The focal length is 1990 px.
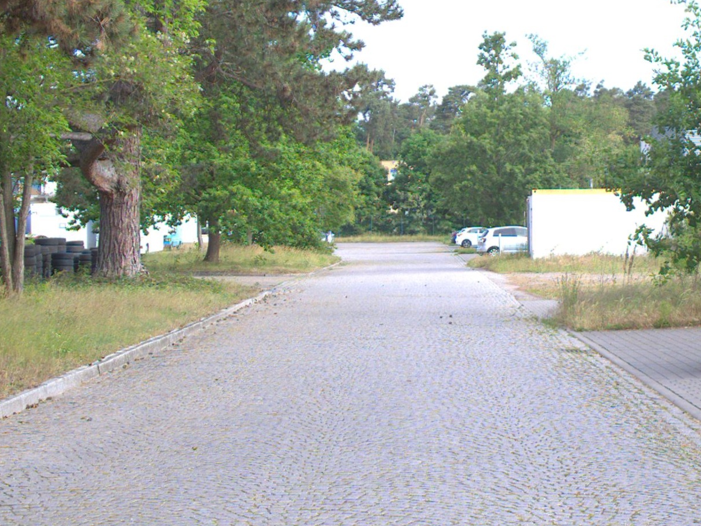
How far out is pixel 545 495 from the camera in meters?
11.6

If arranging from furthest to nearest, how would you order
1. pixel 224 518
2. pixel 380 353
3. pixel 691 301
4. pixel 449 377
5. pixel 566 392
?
pixel 691 301 > pixel 380 353 > pixel 449 377 > pixel 566 392 > pixel 224 518

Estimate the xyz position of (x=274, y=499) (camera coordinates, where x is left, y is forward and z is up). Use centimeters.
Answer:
(44, 1150, -136)

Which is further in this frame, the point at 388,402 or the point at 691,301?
the point at 691,301

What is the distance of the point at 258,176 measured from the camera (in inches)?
2699

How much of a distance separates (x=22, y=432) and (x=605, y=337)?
48.3 ft

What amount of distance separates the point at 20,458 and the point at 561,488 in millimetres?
4012

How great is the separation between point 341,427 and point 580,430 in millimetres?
1881

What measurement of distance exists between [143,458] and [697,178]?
769 inches

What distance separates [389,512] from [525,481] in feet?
5.63

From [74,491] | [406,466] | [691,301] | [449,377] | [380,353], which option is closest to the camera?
[74,491]

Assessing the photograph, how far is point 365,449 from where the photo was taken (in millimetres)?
14023

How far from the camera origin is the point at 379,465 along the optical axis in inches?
515

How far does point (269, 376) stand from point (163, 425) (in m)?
5.13

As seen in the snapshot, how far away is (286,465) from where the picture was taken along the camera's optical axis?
1312 cm

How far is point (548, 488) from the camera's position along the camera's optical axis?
1203 centimetres

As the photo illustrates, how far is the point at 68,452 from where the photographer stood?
14425 millimetres

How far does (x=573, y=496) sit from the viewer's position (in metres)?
11.6

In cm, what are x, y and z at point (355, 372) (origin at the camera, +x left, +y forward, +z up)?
(-5, 2131, -117)

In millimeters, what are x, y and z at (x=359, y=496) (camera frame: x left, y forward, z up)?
(-53, 11516, -1342)

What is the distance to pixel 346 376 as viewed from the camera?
20958 millimetres

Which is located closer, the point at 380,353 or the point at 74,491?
the point at 74,491

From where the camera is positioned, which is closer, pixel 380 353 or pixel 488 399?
pixel 488 399
